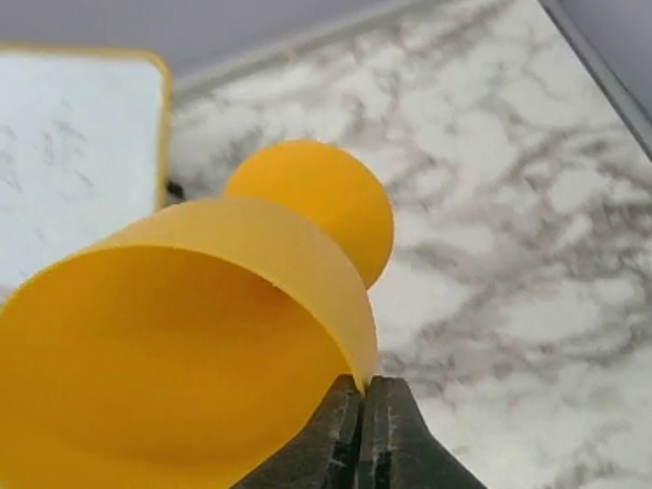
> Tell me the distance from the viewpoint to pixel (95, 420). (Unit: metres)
0.170 m
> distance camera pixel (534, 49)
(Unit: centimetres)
67.6 cm
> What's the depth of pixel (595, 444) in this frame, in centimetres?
46.6 cm
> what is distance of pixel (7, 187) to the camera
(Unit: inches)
24.8 in
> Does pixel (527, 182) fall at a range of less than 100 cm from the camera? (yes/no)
yes
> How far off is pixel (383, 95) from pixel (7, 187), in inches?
13.8 in
